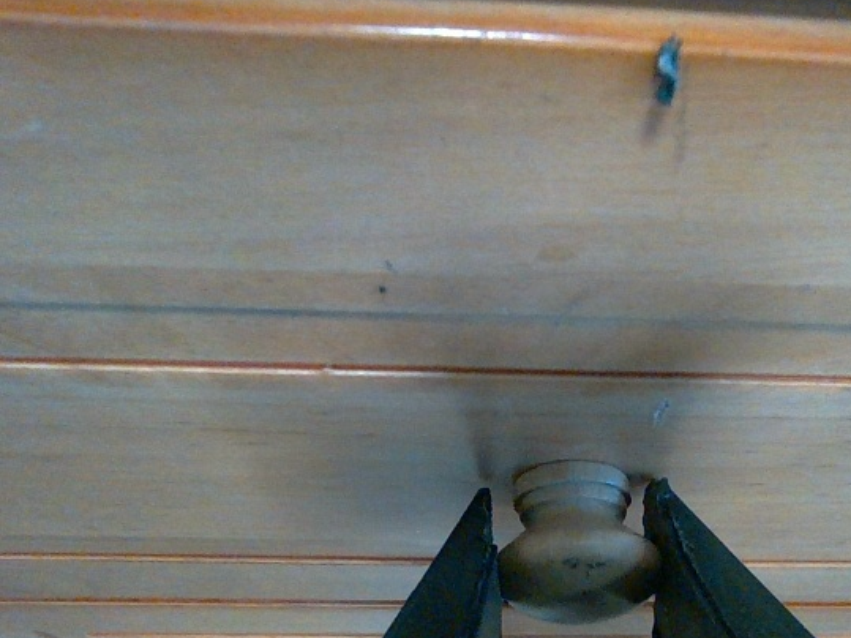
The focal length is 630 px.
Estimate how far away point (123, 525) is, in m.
0.11
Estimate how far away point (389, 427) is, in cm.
8.2
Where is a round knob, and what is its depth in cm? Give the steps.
Pixel: (580, 559)
Edge pixels: (580, 460), (580, 622)
Span in pixels = 622 - 460 = 162 px
Physical span ≈ 2.3 cm
Distance = focal length × physical span / span in pixels = 630 × 2.3 / 162 = 8.9 cm
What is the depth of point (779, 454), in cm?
9.0
